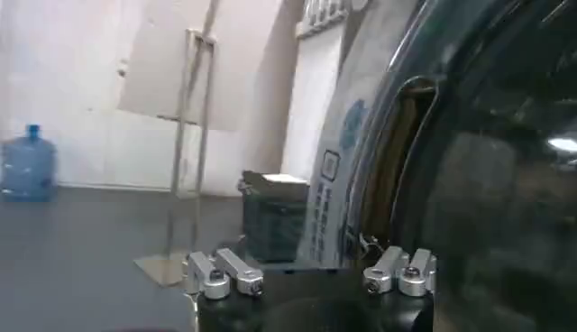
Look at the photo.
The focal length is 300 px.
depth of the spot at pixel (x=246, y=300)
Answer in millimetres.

Roughly 128 mm.

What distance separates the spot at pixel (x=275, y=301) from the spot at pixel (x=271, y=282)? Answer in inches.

They're about 0.6 in apart.

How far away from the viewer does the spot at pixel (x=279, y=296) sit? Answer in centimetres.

13.3 cm.

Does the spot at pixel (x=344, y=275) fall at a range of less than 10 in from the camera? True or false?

true

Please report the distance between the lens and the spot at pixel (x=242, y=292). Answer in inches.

Depth: 5.2 in.

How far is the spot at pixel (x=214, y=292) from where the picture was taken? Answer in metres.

The camera is 0.124 m from the spot at pixel (x=214, y=292).

